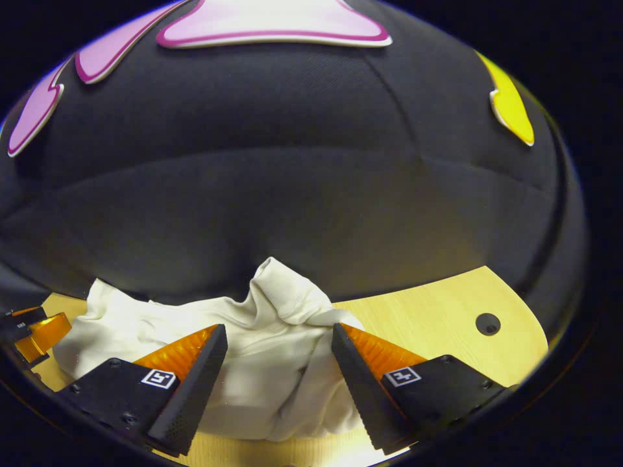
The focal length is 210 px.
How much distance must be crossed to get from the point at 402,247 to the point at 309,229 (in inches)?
5.07

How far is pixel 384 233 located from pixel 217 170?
18.4 centimetres

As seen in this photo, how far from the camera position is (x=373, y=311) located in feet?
1.055

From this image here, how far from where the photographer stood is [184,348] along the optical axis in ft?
0.309

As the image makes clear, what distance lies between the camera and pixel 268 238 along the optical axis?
0.201 m

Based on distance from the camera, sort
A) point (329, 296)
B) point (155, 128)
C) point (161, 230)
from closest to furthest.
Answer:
point (155, 128), point (161, 230), point (329, 296)

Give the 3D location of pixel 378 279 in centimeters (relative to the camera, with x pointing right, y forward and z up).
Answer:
(10.1, 28.8, -7.4)

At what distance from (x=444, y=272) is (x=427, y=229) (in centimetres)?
16.8

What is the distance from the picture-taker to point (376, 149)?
15.6cm

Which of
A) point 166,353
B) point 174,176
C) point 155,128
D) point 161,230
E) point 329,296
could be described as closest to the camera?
point 166,353

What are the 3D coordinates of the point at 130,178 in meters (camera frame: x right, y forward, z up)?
(-0.149, 0.120, 0.057)

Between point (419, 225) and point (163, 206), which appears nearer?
point (163, 206)

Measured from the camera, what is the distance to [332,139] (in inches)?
5.68

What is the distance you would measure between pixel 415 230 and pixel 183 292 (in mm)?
321

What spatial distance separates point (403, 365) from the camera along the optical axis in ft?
0.269

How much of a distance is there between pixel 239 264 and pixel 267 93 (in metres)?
0.193

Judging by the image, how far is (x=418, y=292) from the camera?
1.149 feet

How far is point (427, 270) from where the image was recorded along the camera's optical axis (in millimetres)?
306

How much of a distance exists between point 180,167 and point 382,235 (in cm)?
21.4

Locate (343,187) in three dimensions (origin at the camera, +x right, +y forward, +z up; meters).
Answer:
(0.029, 0.177, 0.045)

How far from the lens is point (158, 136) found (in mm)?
106

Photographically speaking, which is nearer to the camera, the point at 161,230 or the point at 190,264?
the point at 161,230

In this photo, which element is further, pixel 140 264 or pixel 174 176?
pixel 140 264
